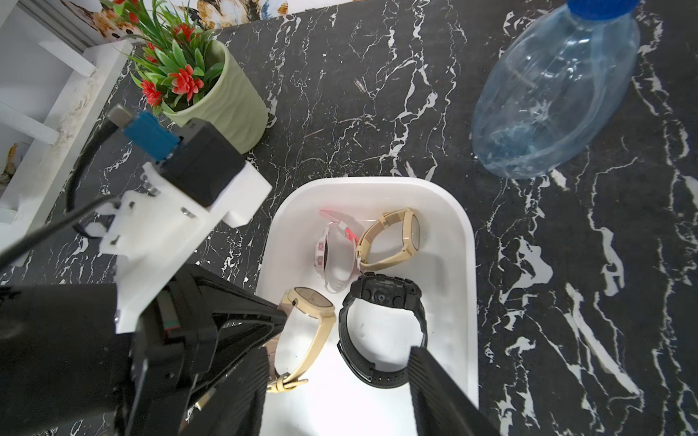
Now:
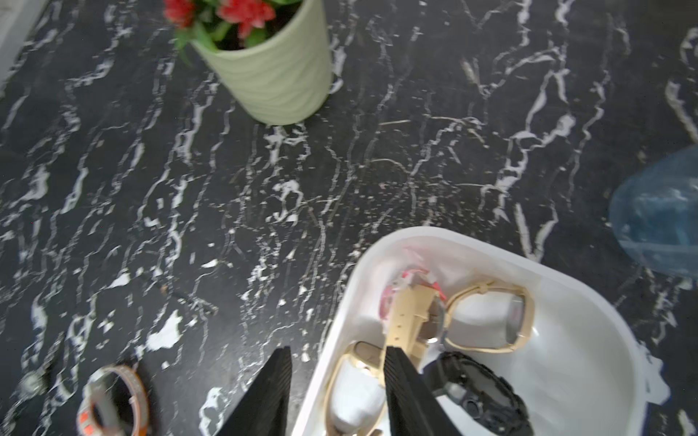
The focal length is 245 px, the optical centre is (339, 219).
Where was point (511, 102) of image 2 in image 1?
[392, 96]
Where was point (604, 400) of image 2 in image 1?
[448, 263]
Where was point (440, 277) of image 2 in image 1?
[357, 227]
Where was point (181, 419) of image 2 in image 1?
hidden
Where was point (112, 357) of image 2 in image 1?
hidden
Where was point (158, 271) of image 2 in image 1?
hidden
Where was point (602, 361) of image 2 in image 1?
[445, 237]
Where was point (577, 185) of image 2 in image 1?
[447, 137]
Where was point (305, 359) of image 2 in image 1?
hidden
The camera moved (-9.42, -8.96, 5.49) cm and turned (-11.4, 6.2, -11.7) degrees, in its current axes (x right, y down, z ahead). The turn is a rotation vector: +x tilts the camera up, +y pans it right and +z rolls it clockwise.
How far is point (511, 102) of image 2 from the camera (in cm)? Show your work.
In image 1: (392, 96)
Lens distortion: small, but non-square pixels can throw off triangulation
Estimated depth ≈ 23.1 cm
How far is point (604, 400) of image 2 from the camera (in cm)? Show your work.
In image 1: (448, 263)
Lens distortion: small, but non-square pixels can throw off triangulation
Estimated depth ≈ 13.9 cm
